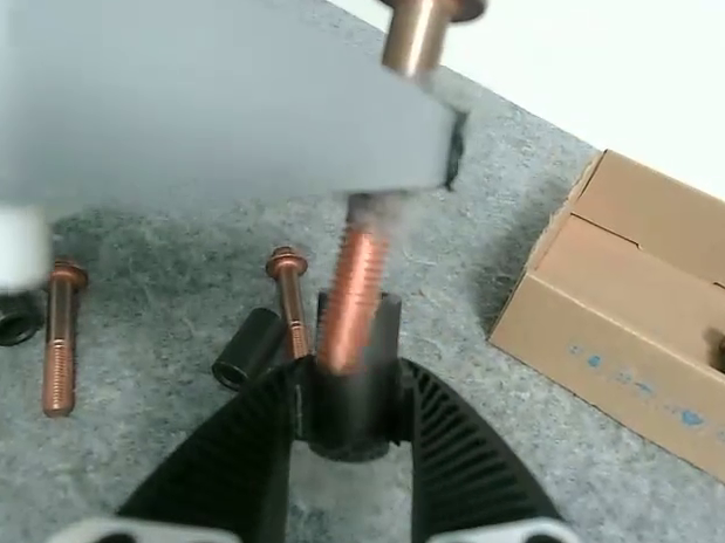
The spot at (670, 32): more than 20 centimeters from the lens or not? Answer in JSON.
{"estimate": true}
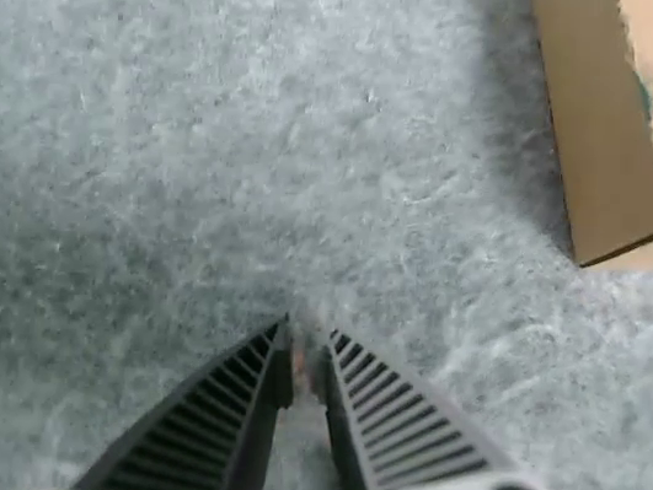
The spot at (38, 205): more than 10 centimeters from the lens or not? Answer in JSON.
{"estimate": true}
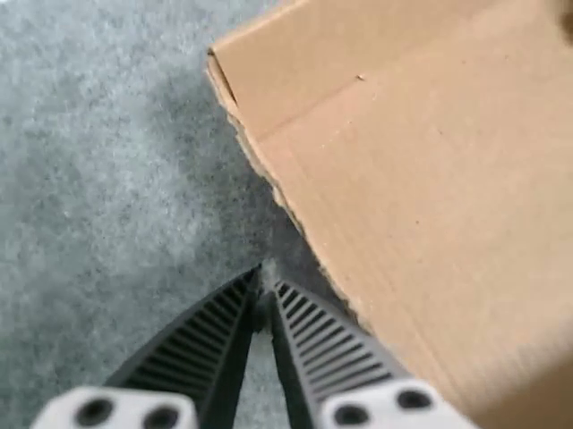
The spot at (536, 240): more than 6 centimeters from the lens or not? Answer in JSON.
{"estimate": true}
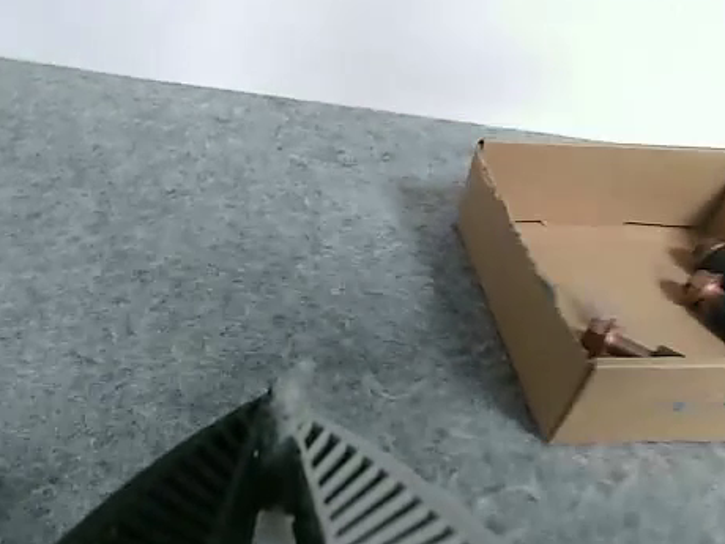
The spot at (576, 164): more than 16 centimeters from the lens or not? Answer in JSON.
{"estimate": true}
